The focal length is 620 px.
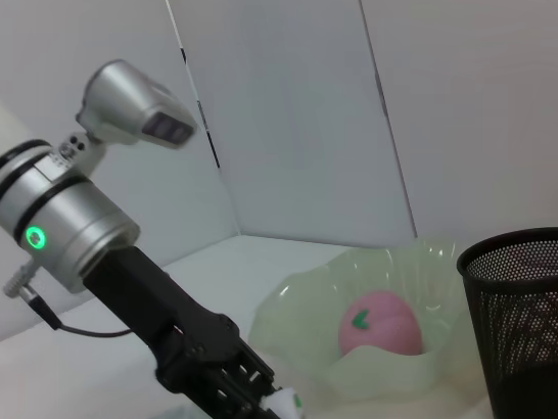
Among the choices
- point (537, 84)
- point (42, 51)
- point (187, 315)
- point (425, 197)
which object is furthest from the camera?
point (42, 51)

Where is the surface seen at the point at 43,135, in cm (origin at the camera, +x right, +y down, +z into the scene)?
(-32.2, -10.2, 85.4)

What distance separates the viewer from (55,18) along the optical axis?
85.1cm

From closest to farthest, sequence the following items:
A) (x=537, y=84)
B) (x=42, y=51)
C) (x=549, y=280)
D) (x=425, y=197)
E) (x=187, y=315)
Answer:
1. (x=549, y=280)
2. (x=187, y=315)
3. (x=537, y=84)
4. (x=425, y=197)
5. (x=42, y=51)

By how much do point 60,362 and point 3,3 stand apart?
468 mm

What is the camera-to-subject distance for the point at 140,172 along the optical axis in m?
0.931

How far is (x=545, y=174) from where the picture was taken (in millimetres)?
536

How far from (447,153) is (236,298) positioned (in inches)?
11.60

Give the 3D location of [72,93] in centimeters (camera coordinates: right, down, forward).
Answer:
(-28.9, -16.2, 87.0)

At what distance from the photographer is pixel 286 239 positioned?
91.8cm

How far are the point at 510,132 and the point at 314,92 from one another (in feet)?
0.856

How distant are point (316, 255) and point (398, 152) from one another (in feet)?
0.669

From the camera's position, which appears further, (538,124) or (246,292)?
(246,292)

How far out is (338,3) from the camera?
654mm

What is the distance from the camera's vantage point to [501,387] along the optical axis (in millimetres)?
362

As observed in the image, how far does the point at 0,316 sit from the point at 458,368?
65.0 cm

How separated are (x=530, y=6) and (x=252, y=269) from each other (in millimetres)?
473

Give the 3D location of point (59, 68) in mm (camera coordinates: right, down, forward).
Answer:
(-301, -194, 858)

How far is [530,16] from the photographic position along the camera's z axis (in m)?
0.495

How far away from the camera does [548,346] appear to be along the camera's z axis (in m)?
0.335

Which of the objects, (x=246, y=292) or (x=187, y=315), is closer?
(x=187, y=315)

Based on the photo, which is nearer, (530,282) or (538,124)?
(530,282)

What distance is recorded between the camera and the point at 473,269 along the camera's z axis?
0.391 m
